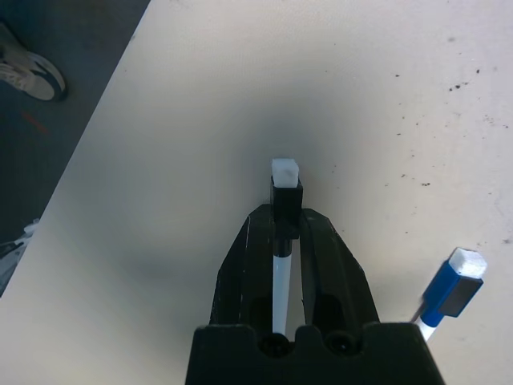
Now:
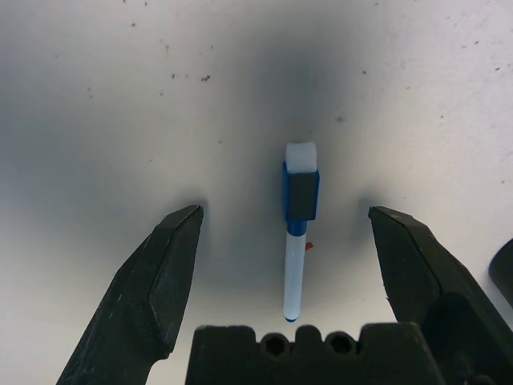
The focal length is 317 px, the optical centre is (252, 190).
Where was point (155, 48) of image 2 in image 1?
[404, 155]
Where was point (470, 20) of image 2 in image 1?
out of view
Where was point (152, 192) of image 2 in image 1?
hidden
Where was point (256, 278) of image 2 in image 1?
hidden
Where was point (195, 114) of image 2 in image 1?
[402, 204]
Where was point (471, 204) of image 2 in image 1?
out of view
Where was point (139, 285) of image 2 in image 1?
on the gripper
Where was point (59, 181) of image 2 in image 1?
hidden
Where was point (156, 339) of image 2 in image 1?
on the gripper
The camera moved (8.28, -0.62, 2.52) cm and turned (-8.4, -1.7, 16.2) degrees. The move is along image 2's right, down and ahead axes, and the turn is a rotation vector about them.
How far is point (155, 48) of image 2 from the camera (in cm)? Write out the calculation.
In image 1: (404, 155)
Lens distortion: small
Without the rotation = (404, 155) rotated by (8.4, 1.7, -16.2) degrees = (398, 61)
Parallax in x = 398 - 155 = 243 px
Pixels from centre = 398 - 252 = 146 px
Depth = (focal length * move right - pixels from centre * move ahead) / parallax = (317 * 8.28 - 146 * 2.52) / 243 = (2624.76 - 367.92) / 243 = 2256.84 / 243 = 9.3 cm
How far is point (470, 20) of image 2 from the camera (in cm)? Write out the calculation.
In image 1: out of view, so can't triangulate
Estimated depth: about 9.3 cm
